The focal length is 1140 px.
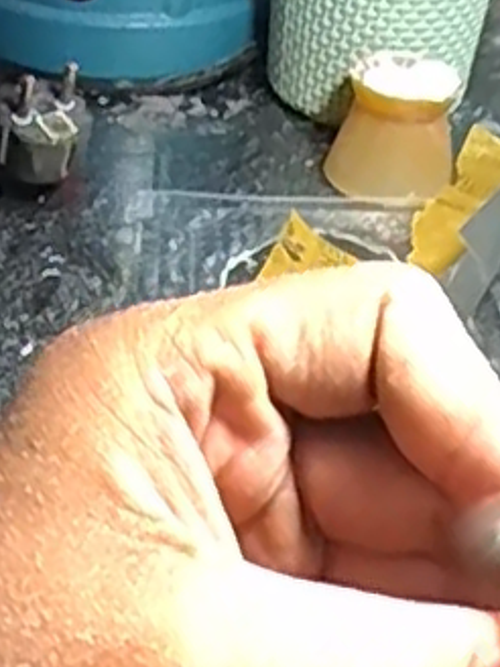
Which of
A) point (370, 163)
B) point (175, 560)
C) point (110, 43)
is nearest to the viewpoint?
point (175, 560)

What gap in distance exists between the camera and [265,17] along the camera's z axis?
50.1 cm

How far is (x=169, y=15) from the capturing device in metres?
0.48

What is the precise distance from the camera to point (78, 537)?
0.501 ft

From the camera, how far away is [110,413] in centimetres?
16.0

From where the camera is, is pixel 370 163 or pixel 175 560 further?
pixel 370 163

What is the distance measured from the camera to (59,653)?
0.14m

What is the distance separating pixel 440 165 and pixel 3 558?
1.036ft

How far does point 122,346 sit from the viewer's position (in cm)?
16.5

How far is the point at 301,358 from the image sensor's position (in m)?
0.17

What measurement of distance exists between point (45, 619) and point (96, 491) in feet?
0.06

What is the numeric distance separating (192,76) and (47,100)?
106 millimetres

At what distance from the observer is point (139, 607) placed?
0.478 feet

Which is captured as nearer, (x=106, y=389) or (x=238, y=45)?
(x=106, y=389)

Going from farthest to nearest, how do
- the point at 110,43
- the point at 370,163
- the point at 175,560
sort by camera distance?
1. the point at 110,43
2. the point at 370,163
3. the point at 175,560

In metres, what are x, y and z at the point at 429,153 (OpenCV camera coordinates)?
(0.068, -0.068, 0.433)

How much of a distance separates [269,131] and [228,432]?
333mm

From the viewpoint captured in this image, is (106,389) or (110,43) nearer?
(106,389)

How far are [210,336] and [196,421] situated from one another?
0.01 metres

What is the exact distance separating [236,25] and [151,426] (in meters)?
0.37

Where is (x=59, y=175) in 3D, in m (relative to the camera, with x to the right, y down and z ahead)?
(-0.069, -0.057, 0.410)

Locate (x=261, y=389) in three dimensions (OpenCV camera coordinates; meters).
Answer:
(0.002, 0.008, 0.168)

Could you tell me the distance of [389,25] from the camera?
17.76 inches
